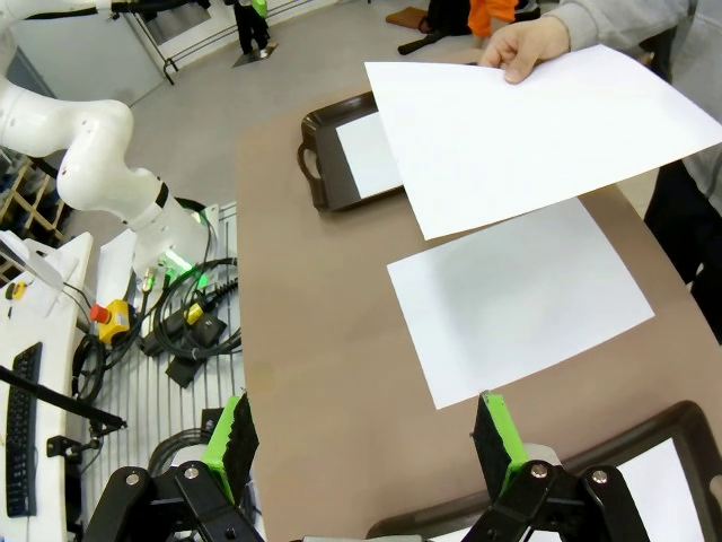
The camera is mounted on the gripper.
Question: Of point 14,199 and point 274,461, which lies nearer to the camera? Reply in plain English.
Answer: It's point 274,461.

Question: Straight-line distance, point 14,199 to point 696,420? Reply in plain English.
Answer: My estimate is 3473 mm.

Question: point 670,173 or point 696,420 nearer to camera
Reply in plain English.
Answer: The nearer one is point 696,420.

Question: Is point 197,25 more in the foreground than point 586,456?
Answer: no

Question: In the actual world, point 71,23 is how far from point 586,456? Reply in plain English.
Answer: The distance is about 4601 mm.

